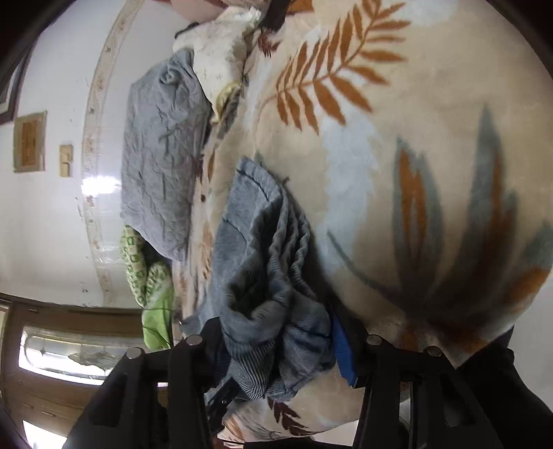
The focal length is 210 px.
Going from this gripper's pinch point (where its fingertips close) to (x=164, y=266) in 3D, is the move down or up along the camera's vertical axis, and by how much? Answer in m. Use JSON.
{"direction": "down", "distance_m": 0.063}

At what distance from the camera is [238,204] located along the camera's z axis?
18.5 centimetres

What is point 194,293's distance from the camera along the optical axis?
19.75 inches

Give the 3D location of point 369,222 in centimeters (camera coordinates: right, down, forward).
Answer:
(4.5, -1.1, 10.1)

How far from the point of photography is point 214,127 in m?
0.440

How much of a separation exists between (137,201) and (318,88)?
27.46 inches

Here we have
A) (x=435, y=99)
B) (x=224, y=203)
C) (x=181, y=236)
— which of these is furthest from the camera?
(x=181, y=236)

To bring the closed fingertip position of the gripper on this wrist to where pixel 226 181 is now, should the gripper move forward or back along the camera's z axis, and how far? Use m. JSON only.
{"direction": "forward", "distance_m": 0.114}

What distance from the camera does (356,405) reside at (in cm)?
10.3

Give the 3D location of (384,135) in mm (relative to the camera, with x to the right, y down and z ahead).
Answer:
(53, -55, 89)

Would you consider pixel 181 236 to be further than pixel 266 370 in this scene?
Yes

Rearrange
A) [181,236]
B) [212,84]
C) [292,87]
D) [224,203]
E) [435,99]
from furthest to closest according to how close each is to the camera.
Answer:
[181,236]
[212,84]
[224,203]
[292,87]
[435,99]

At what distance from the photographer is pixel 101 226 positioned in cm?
87.4

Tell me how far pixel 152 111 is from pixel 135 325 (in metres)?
1.371

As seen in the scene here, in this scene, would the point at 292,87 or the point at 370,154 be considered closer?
the point at 370,154

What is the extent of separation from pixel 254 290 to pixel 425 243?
0.087 m

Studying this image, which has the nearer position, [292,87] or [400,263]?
[400,263]

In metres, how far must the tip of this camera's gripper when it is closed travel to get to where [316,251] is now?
0.038

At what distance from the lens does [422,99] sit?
0.066 meters

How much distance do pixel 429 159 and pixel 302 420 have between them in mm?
215

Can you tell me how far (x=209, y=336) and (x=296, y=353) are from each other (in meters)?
0.044

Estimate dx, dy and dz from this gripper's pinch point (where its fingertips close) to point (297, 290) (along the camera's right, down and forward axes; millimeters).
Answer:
(8, -11, -17)

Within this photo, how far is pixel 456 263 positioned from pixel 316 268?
0.084 m

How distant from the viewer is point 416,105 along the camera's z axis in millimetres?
70

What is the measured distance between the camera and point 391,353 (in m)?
0.066

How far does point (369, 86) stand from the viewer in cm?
9.0

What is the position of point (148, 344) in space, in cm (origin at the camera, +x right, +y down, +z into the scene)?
(-61.9, 47.3, 77.2)
